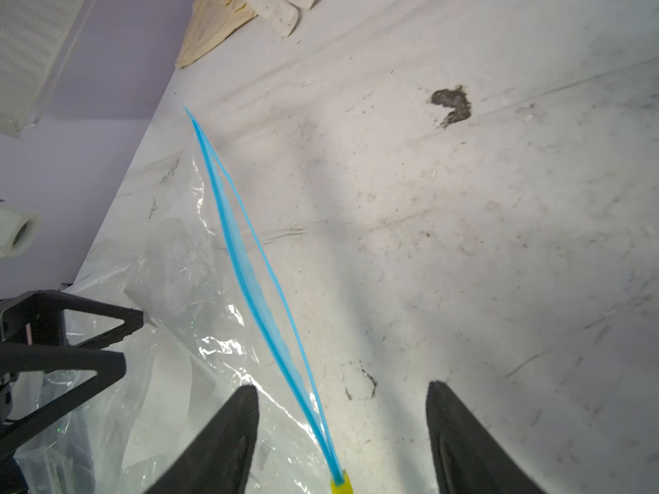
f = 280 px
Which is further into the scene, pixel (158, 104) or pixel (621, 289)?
Pixel (158, 104).
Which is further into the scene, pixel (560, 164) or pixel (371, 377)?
Pixel (371, 377).
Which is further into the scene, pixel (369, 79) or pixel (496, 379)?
Pixel (369, 79).
